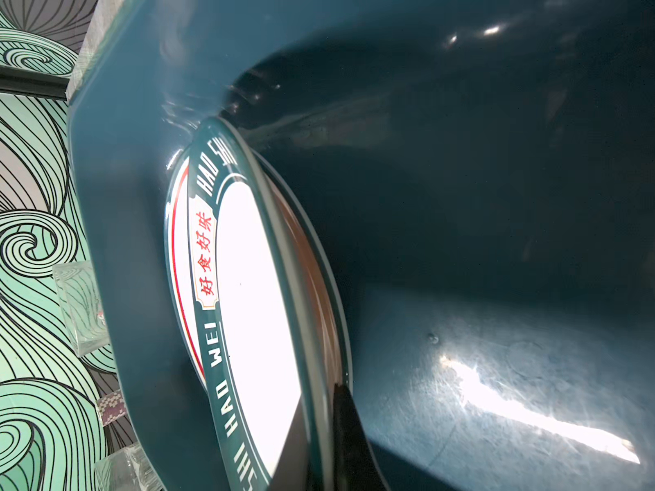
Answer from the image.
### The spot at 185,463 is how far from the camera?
About 20.3cm.

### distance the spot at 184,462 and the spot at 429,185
About 24.4cm.

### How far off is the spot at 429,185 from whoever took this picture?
About 10.5cm.

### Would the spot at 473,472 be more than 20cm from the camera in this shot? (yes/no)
No.

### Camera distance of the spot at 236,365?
About 19.3cm.

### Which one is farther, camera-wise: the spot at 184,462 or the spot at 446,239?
The spot at 184,462.

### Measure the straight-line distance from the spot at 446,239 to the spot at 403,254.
About 1.9cm.

